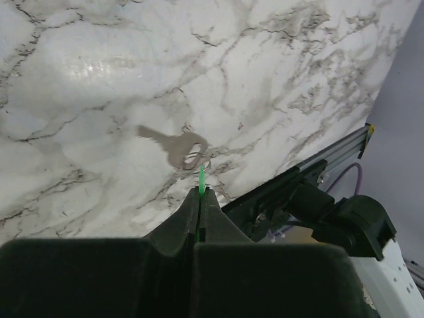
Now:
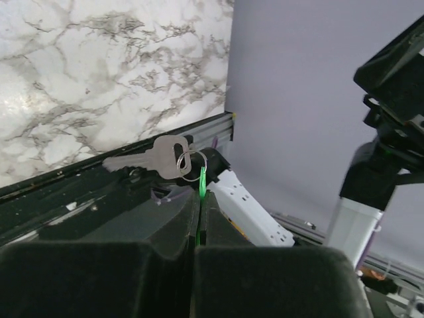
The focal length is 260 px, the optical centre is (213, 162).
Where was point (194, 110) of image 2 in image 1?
[338, 129]
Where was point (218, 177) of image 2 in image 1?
[383, 252]
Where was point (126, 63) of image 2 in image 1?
[292, 79]
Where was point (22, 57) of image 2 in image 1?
[177, 90]
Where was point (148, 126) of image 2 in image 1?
[289, 158]
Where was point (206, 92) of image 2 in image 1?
[357, 104]
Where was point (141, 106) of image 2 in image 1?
[290, 135]
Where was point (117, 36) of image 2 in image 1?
[295, 40]
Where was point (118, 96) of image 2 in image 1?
[270, 126]
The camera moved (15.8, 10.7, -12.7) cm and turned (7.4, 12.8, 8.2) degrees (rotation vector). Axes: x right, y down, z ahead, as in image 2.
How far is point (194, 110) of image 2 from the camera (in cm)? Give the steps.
Match in image 1: (338, 129)
Lens distortion: small
Without the rotation = (338, 129) rotated by (-7.4, -12.8, -8.2) degrees = (269, 152)
Parallax in x = 269 - 194 = 75 px
Pixels from centre = 269 - 213 = 56 px
Depth = (focal length * move right - pixels from centre * move ahead) / parallax = (260 * 15.8 - 56 * (-12.7)) / 75 = (4108 - (-711.2)) / 75 = 4819.2 / 75 = 64.3 cm
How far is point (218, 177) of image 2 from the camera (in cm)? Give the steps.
Match in image 1: (383, 252)
Lens distortion: small
Without the rotation = (383, 252) rotated by (-7.4, -12.8, -8.2) degrees = (327, 258)
Parallax in x = 327 - 218 = 109 px
Pixels from centre = 327 - 213 = 114 px
Depth = (focal length * move right - pixels from centre * move ahead) / parallax = (260 * 15.8 - 114 * (-12.7)) / 109 = (4108 - (-1447.8)) / 109 = 5555.8 / 109 = 51.0 cm
